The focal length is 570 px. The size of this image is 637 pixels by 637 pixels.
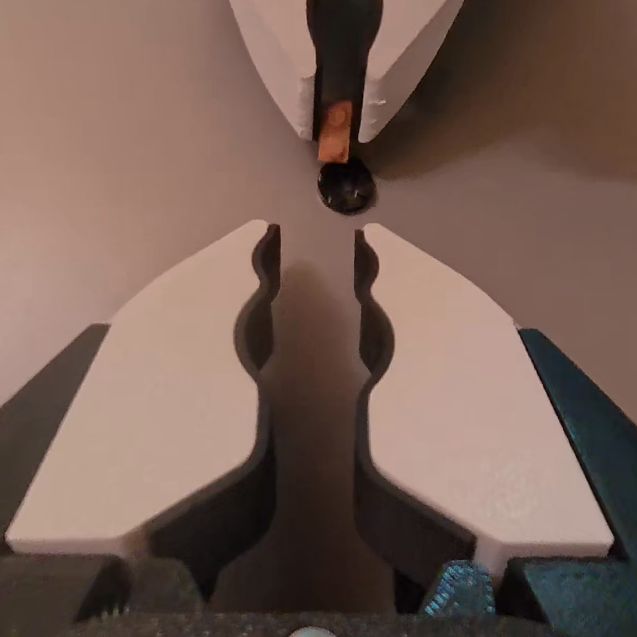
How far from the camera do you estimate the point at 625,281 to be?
162 millimetres

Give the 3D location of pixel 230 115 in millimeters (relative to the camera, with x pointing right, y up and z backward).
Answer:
(-26, 62, -167)

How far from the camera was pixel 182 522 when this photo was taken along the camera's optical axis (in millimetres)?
67

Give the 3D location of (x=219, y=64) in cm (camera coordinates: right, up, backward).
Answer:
(-3.1, 8.0, -17.2)

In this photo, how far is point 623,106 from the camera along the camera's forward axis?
177 mm

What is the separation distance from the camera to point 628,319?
15.9 cm

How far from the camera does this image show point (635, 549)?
0.213ft

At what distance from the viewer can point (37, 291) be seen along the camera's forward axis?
0.494 ft

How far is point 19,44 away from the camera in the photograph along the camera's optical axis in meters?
0.169

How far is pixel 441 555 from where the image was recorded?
7.0 centimetres

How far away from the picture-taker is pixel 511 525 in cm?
6.7

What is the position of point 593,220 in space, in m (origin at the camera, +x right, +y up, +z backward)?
(0.081, 0.030, -0.166)
